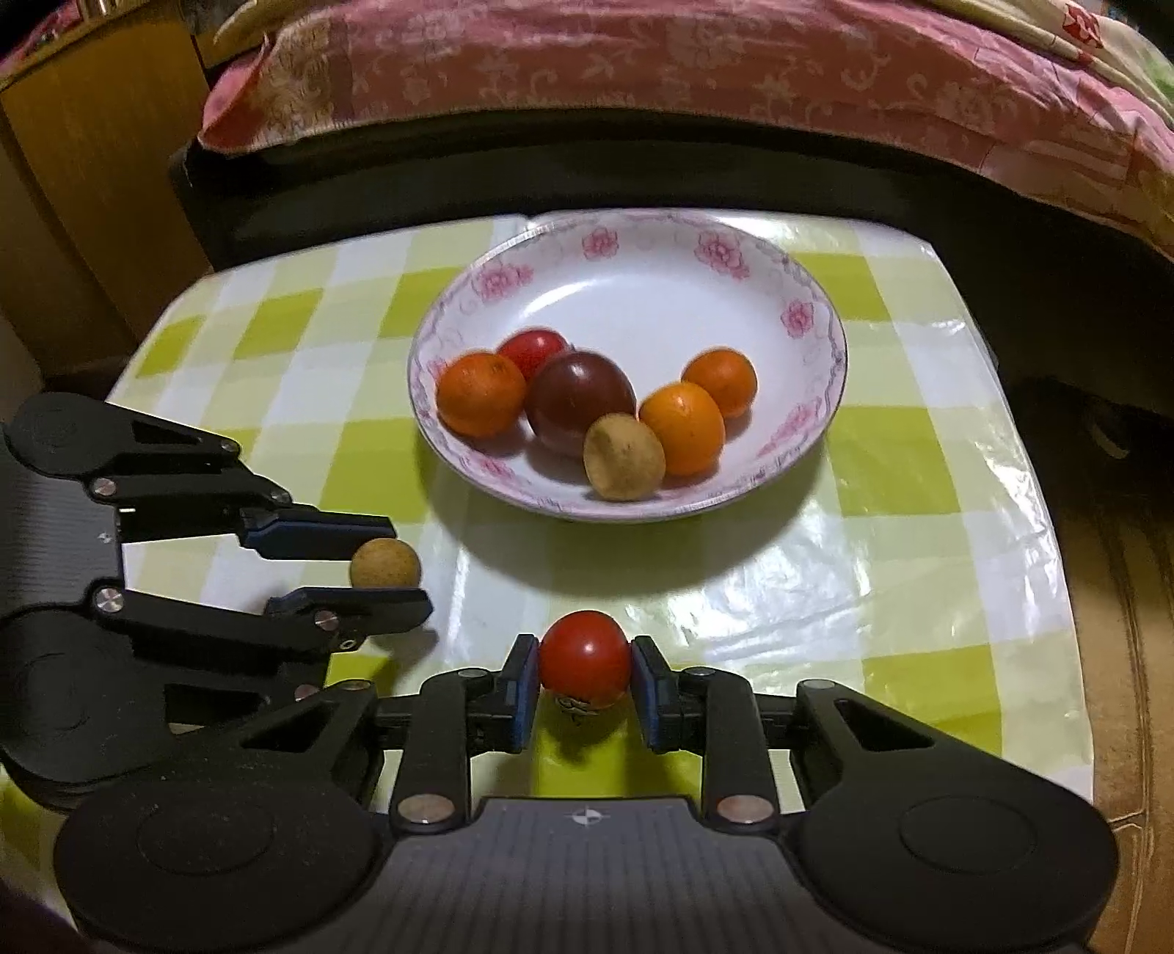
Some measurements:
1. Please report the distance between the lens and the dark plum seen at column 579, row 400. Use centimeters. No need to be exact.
19cm
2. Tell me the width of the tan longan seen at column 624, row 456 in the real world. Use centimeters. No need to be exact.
3cm
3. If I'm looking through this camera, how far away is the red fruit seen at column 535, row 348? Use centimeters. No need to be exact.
21cm
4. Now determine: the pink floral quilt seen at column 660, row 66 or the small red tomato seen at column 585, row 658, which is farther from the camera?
the pink floral quilt
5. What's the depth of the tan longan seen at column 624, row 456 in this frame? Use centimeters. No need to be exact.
17cm
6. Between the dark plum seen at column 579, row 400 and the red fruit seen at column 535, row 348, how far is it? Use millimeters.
41mm
